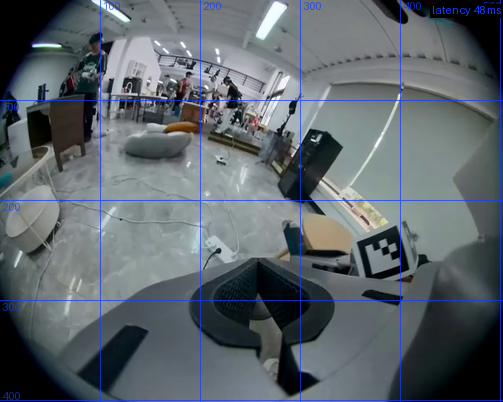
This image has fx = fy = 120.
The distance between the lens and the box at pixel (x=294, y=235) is 0.8 feet.
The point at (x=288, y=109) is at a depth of 10.0 feet.
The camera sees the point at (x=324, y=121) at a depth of 6.7 feet.
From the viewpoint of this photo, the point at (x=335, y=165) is 5.8 feet away.
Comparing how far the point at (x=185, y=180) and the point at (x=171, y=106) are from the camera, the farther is the point at (x=171, y=106).
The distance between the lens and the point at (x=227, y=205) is 3.6 feet.
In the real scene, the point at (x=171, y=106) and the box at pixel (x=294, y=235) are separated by 17.5 feet, point to point.
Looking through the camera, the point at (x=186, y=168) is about 4.2 feet away.
